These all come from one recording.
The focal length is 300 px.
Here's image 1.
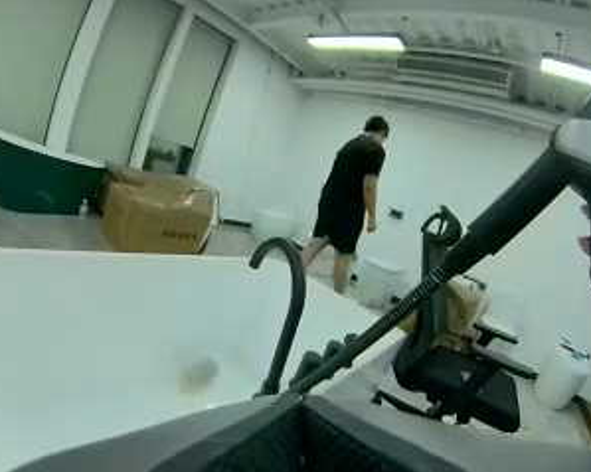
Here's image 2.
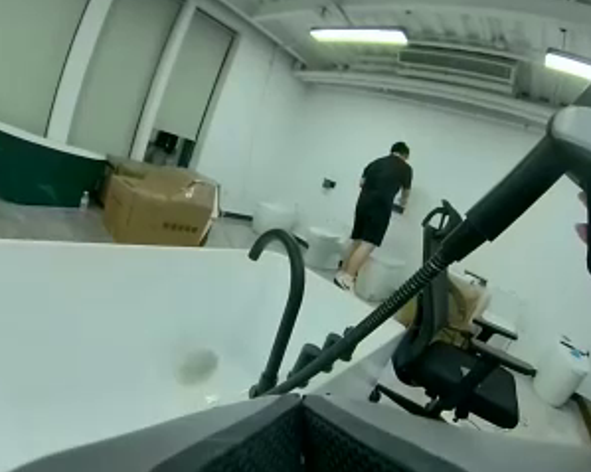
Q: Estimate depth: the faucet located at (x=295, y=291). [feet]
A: 1.5 feet
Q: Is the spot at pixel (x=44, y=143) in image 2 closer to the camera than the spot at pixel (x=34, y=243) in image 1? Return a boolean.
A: False
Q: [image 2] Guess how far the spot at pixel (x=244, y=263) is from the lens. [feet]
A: 4.2 feet
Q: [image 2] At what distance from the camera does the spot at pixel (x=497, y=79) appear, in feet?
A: 8.3 feet
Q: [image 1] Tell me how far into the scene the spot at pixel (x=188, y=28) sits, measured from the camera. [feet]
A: 10.6 feet
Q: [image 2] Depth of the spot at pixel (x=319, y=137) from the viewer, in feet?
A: 15.1 feet
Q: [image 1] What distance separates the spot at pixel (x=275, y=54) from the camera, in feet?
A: 13.8 feet
